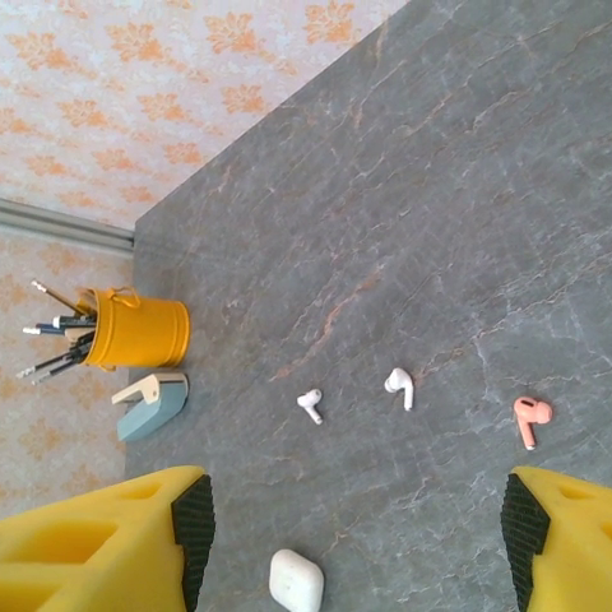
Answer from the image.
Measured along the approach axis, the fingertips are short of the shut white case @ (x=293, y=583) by 0.205 meters.
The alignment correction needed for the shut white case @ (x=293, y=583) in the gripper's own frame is 0.053 meters to the left and 0.327 meters down.
